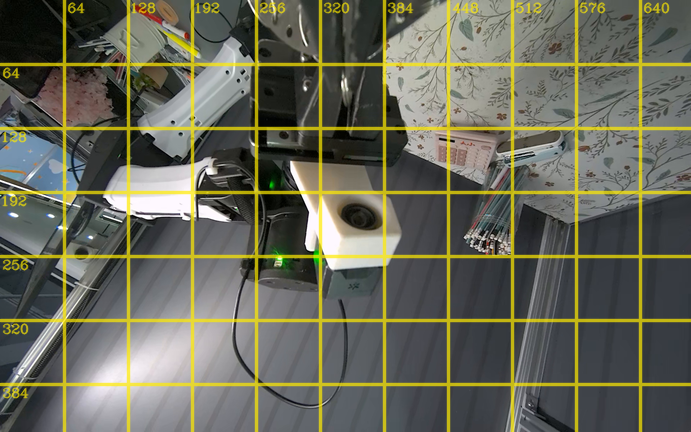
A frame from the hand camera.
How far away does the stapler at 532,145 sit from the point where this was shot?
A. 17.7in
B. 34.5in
A
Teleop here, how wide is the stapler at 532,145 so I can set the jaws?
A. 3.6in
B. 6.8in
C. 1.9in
C
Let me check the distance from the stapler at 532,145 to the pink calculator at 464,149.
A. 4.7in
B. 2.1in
A
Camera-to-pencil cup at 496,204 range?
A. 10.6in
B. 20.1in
B
